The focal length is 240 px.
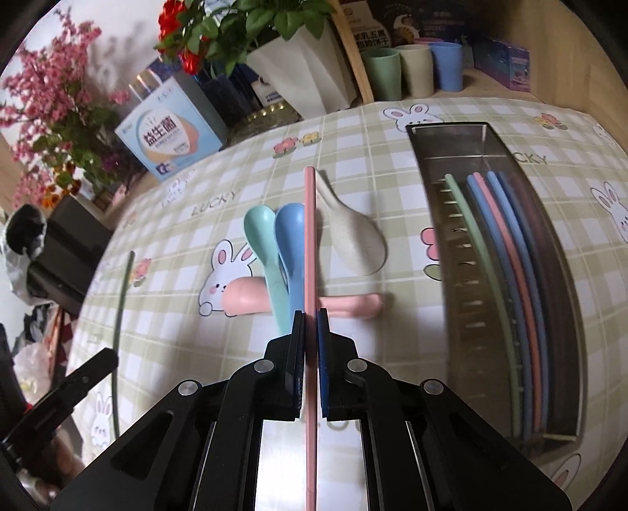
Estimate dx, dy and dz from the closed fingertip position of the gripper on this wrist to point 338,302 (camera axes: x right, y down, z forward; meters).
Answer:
(0.019, -0.008, 0.039)

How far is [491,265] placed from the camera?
0.144 m

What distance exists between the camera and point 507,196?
0.523 ft

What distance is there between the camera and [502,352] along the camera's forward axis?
0.370 feet

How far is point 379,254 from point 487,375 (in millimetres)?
122

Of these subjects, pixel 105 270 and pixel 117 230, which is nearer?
pixel 105 270

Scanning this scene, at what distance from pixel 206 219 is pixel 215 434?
1.011ft

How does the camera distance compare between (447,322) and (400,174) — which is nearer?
(447,322)

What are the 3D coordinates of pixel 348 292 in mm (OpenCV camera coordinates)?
(29, 23, 181)

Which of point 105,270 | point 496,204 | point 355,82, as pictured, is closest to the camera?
point 496,204

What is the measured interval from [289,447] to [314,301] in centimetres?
10.9

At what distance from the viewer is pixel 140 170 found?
79.2 centimetres

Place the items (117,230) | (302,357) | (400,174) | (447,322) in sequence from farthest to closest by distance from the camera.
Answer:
(117,230) > (400,174) > (447,322) > (302,357)

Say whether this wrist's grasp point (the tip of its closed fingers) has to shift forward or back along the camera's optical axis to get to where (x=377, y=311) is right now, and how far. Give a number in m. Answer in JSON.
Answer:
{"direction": "forward", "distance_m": 0.026}

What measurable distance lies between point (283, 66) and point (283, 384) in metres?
0.420

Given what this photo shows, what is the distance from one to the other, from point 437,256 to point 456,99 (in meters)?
0.318

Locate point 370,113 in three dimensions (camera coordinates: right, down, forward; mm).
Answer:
(94, -227, 317)

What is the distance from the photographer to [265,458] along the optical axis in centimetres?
13.0

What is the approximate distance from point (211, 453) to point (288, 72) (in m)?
0.445

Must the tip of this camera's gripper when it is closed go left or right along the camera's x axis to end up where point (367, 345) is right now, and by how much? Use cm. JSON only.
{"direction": "right", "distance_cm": 3.8}

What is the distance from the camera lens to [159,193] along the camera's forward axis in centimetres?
47.9

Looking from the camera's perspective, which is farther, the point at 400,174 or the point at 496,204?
the point at 400,174

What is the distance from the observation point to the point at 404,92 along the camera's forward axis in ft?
1.207

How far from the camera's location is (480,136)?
18.1 centimetres

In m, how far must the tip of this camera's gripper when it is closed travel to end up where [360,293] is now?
0.061

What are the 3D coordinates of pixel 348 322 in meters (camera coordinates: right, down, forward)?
(0.027, 0.044, 0.168)

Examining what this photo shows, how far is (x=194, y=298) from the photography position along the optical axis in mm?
241
